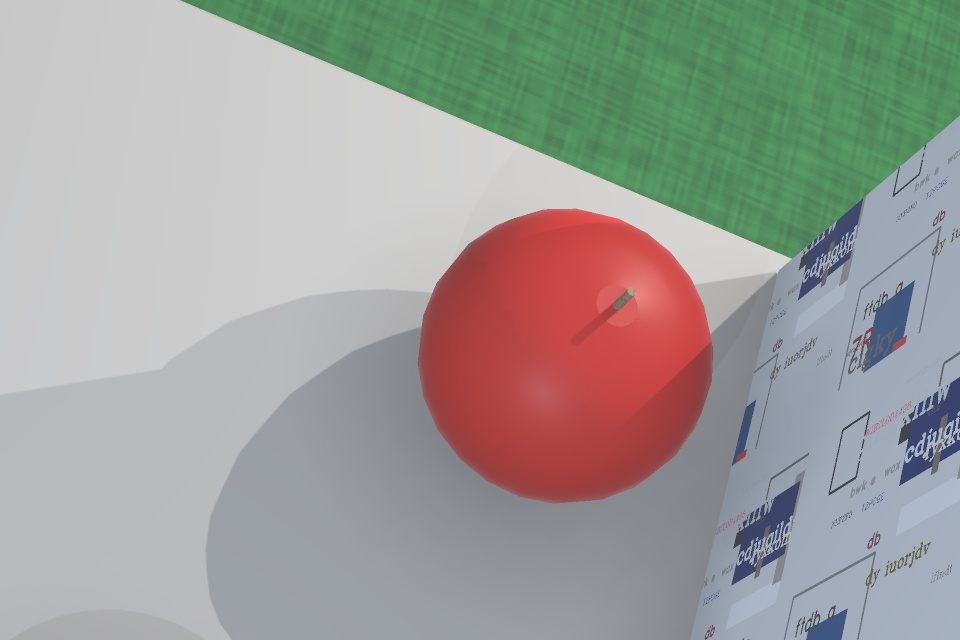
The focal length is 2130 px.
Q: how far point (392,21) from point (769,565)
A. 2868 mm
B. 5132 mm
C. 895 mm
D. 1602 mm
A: C
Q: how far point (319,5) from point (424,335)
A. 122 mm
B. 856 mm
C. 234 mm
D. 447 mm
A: B
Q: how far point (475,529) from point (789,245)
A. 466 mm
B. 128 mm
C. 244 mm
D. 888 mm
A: D
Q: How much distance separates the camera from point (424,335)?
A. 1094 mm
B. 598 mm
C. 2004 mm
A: B
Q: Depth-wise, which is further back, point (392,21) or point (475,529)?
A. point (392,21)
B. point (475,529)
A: A
